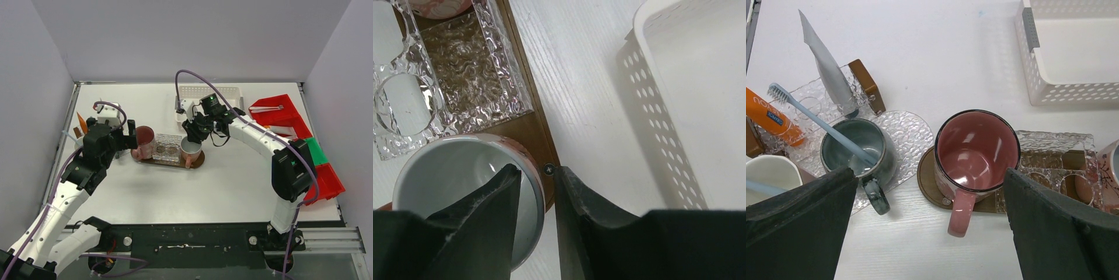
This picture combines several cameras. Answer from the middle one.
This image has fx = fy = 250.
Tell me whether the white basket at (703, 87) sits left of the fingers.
Nope

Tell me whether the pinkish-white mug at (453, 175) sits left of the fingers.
Yep

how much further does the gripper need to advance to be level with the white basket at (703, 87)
The white basket at (703, 87): 0.115 metres.

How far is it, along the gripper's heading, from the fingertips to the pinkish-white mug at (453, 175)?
About 0.008 metres, forward only.

